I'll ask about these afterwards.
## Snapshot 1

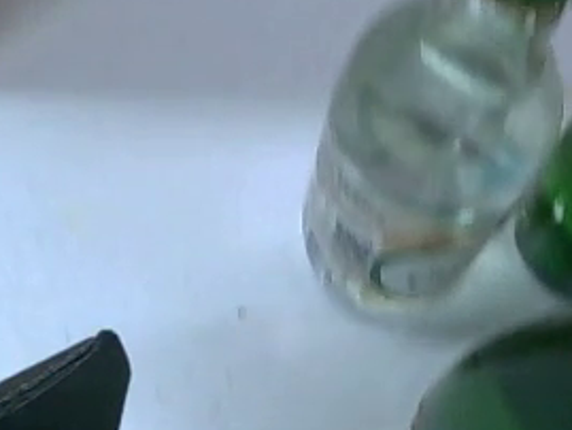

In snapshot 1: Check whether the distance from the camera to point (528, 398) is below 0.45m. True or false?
true
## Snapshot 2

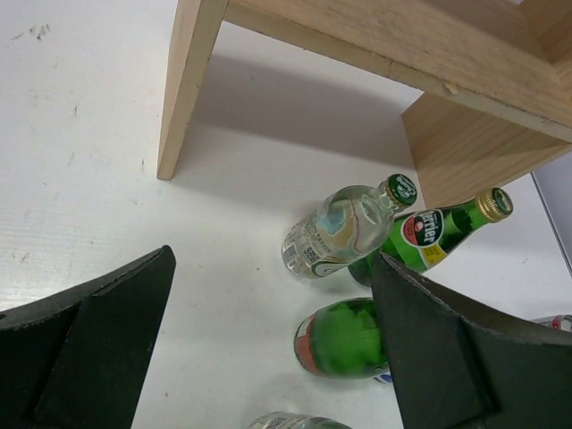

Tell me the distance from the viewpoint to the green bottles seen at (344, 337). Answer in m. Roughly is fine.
0.28m
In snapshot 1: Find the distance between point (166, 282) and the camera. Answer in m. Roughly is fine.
0.31m
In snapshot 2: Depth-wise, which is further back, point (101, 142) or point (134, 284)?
point (101, 142)
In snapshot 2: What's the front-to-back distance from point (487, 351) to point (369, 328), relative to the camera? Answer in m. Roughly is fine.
0.20m
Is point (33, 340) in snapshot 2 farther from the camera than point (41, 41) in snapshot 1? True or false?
false
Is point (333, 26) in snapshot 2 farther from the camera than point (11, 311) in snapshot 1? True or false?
false
